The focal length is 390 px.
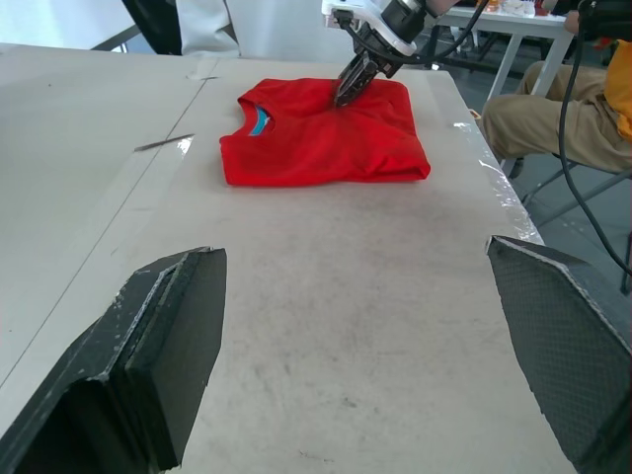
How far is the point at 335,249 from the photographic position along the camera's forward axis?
11.31 inches

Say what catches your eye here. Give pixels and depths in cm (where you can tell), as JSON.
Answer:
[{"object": "t-shirt", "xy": [326, 133], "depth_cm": 39.0}, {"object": "seated person", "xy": [553, 113]}]

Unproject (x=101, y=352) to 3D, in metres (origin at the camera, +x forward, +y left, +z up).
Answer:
(0.057, 0.032, -0.017)

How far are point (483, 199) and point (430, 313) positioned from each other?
154 mm

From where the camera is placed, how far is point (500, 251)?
9.7 centimetres

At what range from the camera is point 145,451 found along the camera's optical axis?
0.063 meters

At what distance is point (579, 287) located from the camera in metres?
0.067

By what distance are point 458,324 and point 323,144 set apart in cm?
21.1

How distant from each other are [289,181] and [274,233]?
6.3cm

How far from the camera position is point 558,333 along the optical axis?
0.071 meters

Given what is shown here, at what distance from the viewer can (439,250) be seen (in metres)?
0.293

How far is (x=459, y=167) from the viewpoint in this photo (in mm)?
394

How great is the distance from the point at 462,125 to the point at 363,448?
0.395m

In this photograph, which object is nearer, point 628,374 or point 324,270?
point 628,374

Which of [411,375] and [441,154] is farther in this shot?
[441,154]

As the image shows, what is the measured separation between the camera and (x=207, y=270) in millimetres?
83

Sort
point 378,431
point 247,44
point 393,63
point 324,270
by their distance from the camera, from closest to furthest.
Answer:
point 378,431
point 324,270
point 393,63
point 247,44

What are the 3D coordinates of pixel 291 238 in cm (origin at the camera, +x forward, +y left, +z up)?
(29.2, 1.9, -0.2)
